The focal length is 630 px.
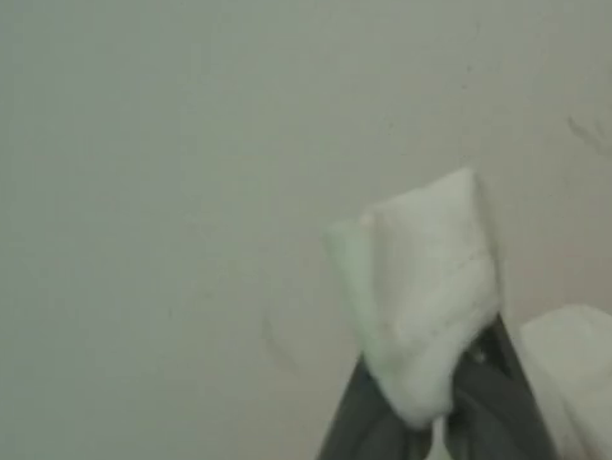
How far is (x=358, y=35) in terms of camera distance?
22.4 centimetres

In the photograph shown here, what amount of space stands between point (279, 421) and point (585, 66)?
0.599ft

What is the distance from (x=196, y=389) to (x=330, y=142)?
4.27 inches

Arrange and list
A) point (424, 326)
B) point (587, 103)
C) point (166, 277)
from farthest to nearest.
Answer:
point (166, 277) → point (587, 103) → point (424, 326)

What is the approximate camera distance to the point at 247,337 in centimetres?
25.5

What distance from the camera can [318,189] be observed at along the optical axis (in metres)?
0.239

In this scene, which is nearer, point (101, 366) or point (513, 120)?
point (513, 120)

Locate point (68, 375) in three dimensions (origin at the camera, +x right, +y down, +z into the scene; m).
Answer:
(-0.086, 0.053, 0.264)

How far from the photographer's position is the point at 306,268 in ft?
0.810

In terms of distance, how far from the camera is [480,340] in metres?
0.081

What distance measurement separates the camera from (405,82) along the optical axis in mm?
226

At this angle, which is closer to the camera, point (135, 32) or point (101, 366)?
point (135, 32)

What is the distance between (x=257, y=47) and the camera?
0.228m

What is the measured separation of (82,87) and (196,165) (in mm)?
45

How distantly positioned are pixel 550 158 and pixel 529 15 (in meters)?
0.054

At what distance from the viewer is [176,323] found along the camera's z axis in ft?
0.839

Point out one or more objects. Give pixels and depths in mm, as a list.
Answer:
- pale wall [29,4]: 230 mm

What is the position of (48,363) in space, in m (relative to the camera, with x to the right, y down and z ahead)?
(-0.092, 0.049, 0.263)
